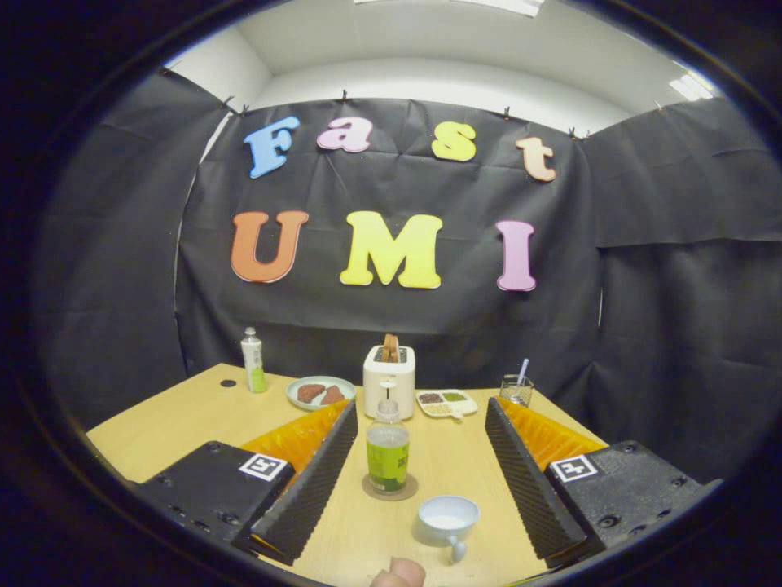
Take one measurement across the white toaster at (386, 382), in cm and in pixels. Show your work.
Physical size: about 12.0 cm
Edges: (362, 382), (414, 382)
Apparent size = 414 - 362 = 52 px
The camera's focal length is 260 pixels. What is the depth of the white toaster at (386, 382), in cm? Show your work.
Depth = focal length * physical size / apparent size = 260 * 12.0 / 52 = 60.0 cm
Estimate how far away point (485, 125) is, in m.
0.959
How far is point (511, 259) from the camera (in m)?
0.920
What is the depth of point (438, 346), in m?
0.880
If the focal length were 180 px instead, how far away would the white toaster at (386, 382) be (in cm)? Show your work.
Depth = focal length * physical size / apparent size = 180 * 12.0 / 52 = 41.5 cm
